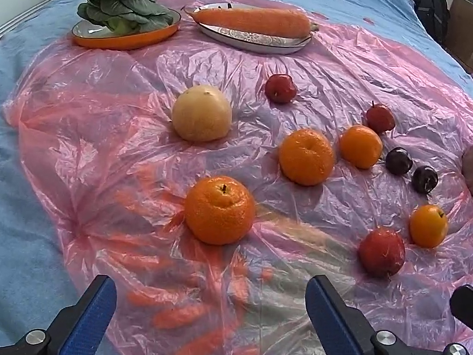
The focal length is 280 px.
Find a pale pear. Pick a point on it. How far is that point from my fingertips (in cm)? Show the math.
Where the fingertips would meet: pixel (207, 276), depth ≈ 13.1 cm
Pale pear: pixel (202, 113), depth ≈ 21.8 cm
Forward = object depth - fingertip depth = 21.8 - 13.1 = 8.7 cm
Right of the fingertips ≈ -0.4 cm
Down from the fingertips ≈ -10.5 cm
Total distance = √(forward² + right² + down²) = √(8.7² + (-0.4)² + (-10.5)²) = 13.6 cm
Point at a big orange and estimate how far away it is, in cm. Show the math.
Position in the image: (220, 210)
Edges: (183, 210), (256, 210)
Size in pixels = 256 - 183 = 73 px
True size ≈ 4.5 cm
Distance from the camera = focal length × true size / size in pixels = 280 × 4.5 / 73 = 17.3 cm
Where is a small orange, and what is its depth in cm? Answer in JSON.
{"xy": [428, 226], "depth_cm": 18.4}
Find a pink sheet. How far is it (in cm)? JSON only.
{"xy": [96, 131], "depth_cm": 21.6}
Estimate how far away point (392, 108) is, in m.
0.283
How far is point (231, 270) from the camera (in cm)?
16.9
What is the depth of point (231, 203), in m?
0.168
